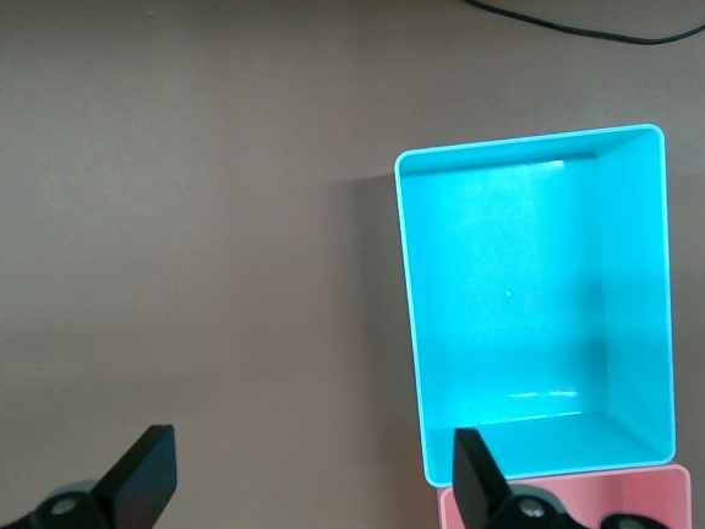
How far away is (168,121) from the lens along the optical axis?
20.40 inches

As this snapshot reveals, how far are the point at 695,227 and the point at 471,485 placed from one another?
545mm

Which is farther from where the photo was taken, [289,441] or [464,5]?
[289,441]

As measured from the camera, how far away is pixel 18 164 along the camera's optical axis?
1.715ft

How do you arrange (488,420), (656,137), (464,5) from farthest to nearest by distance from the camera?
1. (488,420)
2. (464,5)
3. (656,137)

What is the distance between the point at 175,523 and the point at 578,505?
0.478m

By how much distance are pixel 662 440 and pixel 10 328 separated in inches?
27.89

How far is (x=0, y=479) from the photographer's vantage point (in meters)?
0.555

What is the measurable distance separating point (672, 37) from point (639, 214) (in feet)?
0.702

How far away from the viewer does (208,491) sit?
55.6 centimetres

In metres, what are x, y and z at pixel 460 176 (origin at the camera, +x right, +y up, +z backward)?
(0.119, 0.097, -0.523)

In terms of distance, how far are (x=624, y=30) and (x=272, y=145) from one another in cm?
40.2

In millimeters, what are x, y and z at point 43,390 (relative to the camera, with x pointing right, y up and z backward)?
(-361, -146, -546)

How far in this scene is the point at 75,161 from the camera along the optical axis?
1.714 ft

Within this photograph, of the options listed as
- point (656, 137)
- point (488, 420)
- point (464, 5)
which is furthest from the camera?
point (488, 420)

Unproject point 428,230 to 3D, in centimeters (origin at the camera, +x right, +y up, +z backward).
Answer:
(8.5, 3.7, -52.8)

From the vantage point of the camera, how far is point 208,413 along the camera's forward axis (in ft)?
1.797

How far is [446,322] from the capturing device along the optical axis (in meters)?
0.537

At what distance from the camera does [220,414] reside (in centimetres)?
54.8

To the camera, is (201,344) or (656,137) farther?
(201,344)

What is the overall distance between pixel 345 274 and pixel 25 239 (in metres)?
0.366

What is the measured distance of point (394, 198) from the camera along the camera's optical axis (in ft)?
1.725
